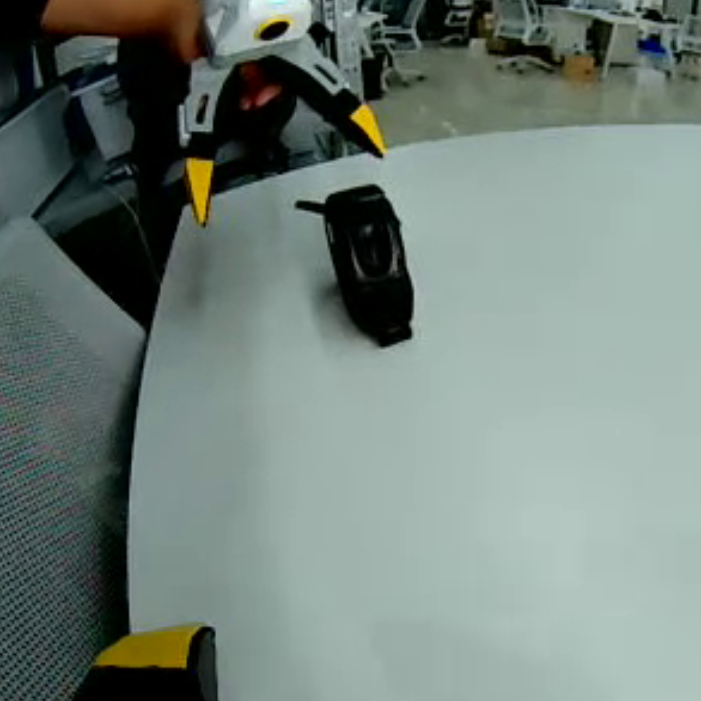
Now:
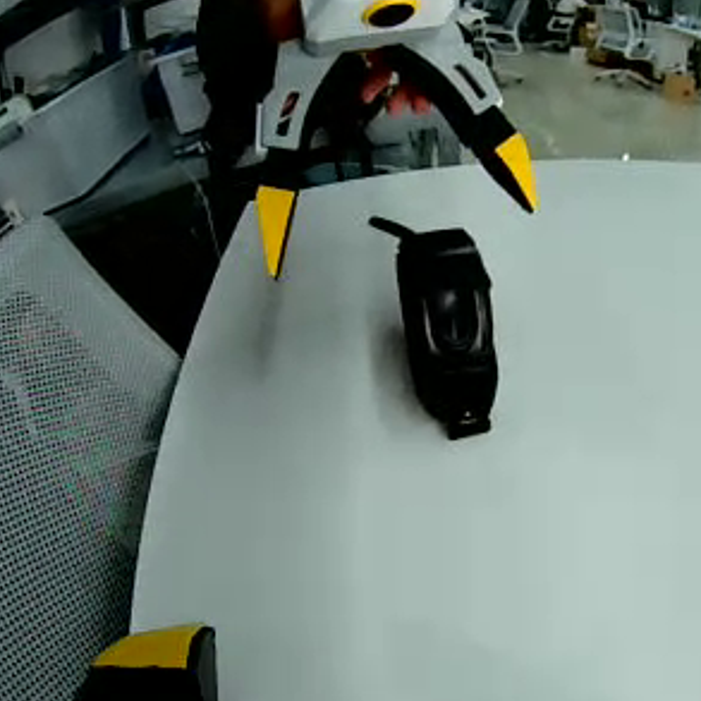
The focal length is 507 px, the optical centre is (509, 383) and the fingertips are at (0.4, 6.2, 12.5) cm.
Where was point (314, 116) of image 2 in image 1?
[222, 116]
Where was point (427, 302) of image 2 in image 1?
[351, 239]
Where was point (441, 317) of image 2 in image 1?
[363, 244]
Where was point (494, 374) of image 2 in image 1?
[410, 289]
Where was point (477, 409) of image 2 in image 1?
[399, 318]
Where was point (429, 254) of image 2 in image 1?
[348, 201]
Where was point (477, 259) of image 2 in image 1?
[387, 204]
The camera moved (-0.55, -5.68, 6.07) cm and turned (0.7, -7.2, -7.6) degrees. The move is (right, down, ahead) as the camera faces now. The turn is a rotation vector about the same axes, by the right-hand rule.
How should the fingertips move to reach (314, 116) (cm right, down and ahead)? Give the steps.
In image 1: (222, 116)
Lens distortion: too large to triangulate
Depth by eye: about 23.6 cm
Right of the camera: about -10.7 cm
Down from the camera: about -14.8 cm
Offset = (right, down, depth) - fingertips = (-10.7, -14.8, 23.6) - (0.4, 6.2, 12.5) = (-11.1, -21.0, 11.1) cm
Is that point where the fingertips would close? no
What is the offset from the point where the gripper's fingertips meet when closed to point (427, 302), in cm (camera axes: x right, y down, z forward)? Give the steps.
In image 1: (351, 239)
Lens distortion: too large to triangulate
Depth by eye: about 25.9 cm
Right of the camera = (x - centre x) * depth / focal length = (427 - 509) * 25.9 / 507 = -4.2 cm
Down from the camera = (y - centre y) * depth / focal length = (302 - 383) * 25.9 / 507 = -4.1 cm
Offset = (right, down, depth) - fingertips = (-4.2, -4.1, 25.9) - (0.4, 6.2, 12.5) = (-4.6, -10.3, 13.4) cm
Is that point where the fingertips would close? no
